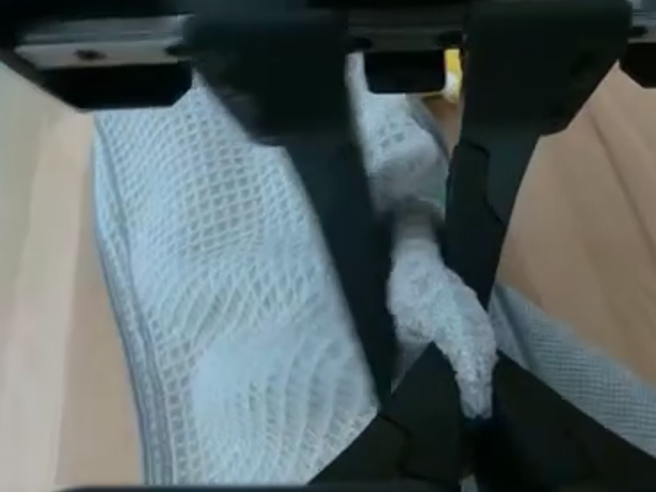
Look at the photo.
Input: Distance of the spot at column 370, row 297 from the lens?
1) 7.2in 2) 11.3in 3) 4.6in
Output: 3
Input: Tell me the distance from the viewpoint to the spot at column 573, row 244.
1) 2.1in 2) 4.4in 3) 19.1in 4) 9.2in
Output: 4
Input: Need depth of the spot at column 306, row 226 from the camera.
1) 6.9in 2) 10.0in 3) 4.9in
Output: 2
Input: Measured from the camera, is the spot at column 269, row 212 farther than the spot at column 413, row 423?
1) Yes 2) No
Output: 1
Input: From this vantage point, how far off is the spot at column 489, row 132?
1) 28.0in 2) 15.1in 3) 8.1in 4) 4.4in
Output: 4
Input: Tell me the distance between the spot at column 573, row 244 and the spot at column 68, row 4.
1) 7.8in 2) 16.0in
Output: 1
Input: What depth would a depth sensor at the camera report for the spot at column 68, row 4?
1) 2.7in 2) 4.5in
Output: 2
